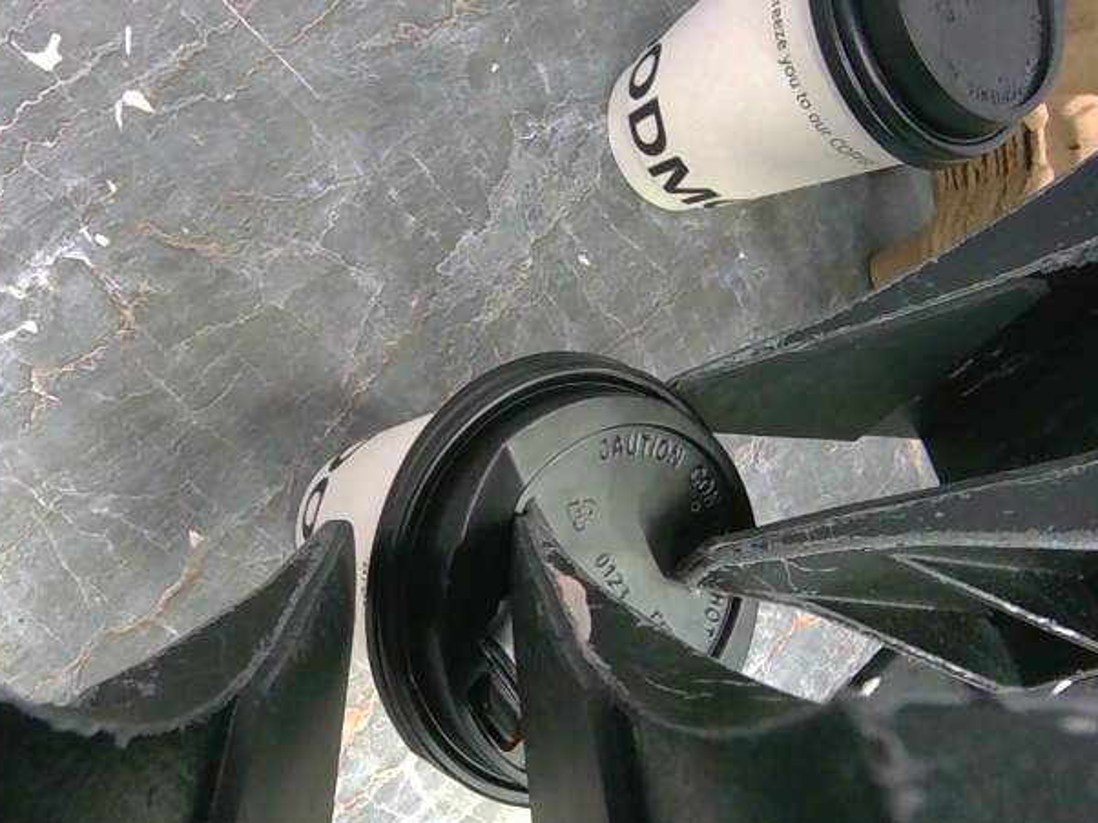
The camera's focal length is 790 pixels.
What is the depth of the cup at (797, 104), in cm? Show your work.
True size ≈ 12.9 cm
Opposite edges: (610, 104), (1036, 104)
Size in the image = 1036 - 610 = 426 px
Distance = focal length · true size / size in the image = 790 · 12.9 / 426 = 23.9 cm
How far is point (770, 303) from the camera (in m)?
0.333
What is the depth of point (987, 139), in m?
0.217
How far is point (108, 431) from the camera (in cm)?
22.3
